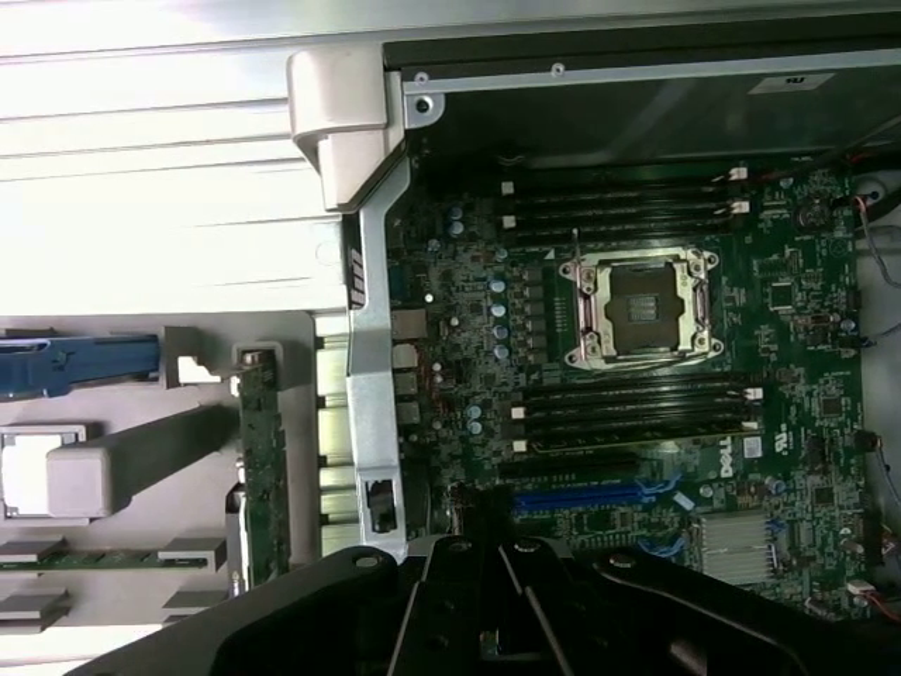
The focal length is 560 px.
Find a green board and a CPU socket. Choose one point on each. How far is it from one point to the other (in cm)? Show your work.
Green board: pixel (783, 285), depth ≈ 35.3 cm
CPU socket: pixel (642, 299), depth ≈ 34.9 cm
Difference in the image plane ≈ 9.3 cm
Depth difference = 35.3 - 34.9 = 0.4 cm
Distance = sqrt(difference in the image plane^2 + depth difference^2) = sqrt(9.3^2 + 0.4^2) = 9.3 cm
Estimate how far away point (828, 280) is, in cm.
35.4
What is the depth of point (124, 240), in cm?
36.8
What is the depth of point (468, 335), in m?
0.350
